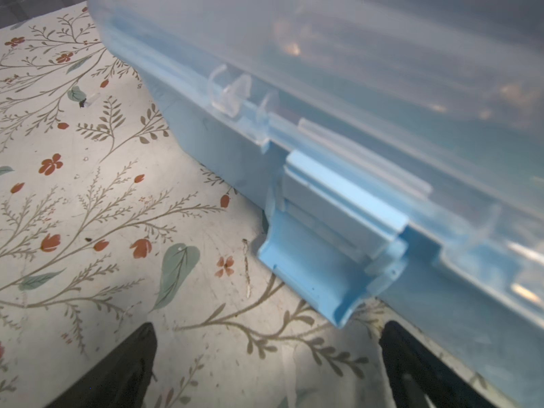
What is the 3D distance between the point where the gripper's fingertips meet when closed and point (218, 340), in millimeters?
27

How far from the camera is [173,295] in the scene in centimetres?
11.6

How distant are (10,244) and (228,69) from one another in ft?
0.547

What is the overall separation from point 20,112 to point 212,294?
0.733 feet

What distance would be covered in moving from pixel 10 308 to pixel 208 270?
0.337 feet

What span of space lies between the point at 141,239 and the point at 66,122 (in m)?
0.128

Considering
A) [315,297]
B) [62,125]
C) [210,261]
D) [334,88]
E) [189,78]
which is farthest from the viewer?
[62,125]

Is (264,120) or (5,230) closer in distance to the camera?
(264,120)

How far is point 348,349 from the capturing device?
0.338ft

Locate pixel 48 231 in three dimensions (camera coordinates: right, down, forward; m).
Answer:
(-0.134, 0.015, 0.135)

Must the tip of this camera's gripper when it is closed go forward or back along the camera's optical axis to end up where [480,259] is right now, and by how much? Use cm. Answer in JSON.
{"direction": "back", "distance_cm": 4.6}

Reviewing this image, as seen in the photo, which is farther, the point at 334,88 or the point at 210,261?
the point at 210,261

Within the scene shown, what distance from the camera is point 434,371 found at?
0.069 metres

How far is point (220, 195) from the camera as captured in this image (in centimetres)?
14.3

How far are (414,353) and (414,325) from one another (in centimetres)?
3.4

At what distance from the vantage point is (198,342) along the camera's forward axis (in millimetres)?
106

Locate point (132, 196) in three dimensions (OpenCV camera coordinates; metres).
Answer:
(-0.089, -0.004, 0.145)

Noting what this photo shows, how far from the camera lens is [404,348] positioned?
0.264 ft

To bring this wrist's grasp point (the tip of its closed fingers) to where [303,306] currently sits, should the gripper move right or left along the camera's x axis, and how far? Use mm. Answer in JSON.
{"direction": "right", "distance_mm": 18}

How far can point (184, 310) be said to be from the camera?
113 mm

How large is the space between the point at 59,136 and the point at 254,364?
204 millimetres

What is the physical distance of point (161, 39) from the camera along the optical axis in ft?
0.262

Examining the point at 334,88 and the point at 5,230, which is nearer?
the point at 334,88

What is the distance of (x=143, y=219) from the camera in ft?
0.449

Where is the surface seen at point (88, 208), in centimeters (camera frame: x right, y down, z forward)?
(-11.5, 0.3, 14.2)

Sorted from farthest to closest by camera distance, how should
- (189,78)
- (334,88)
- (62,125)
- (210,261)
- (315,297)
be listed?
(62,125) > (210,261) > (315,297) > (189,78) > (334,88)

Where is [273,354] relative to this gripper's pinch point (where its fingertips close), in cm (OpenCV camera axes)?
(0.3, 1.2, 0.9)
